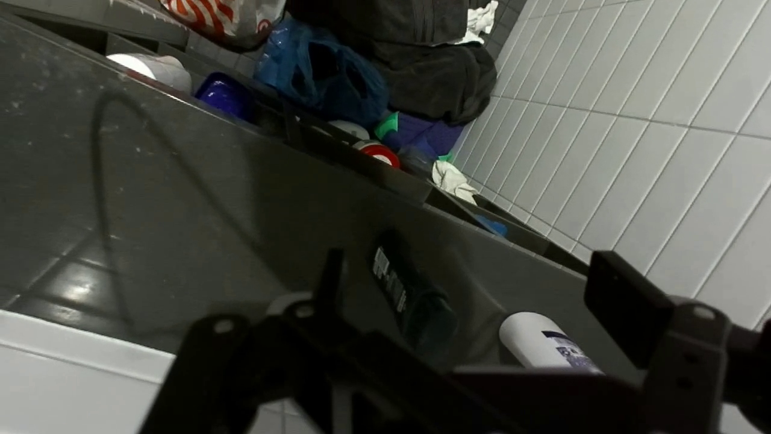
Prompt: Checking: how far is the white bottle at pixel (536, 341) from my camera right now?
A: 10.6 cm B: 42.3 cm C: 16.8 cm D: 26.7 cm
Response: B

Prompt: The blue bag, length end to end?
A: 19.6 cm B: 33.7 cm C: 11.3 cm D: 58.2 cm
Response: B

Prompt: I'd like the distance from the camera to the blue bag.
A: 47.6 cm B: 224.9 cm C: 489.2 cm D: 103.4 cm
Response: D

